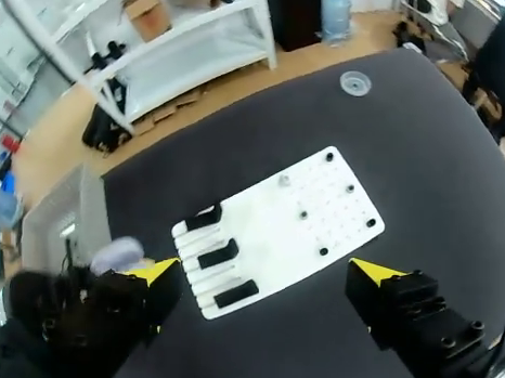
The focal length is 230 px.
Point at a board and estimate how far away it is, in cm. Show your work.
Pixel: (274, 223)
Endpoints: (251, 186), (299, 281)
Apparent size = √((299 - 251)² + (281 - 186)²) = 106 px
Physical size ≈ 15.9 cm
Distance from the camera = focal length × physical size / apparent size = 230 × 15.9 / 106 = 34.5 cm
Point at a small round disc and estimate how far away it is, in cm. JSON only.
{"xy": [354, 81], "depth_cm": 41.5}
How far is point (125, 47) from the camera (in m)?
0.975
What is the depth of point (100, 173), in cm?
138.7
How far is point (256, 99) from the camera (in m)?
0.432
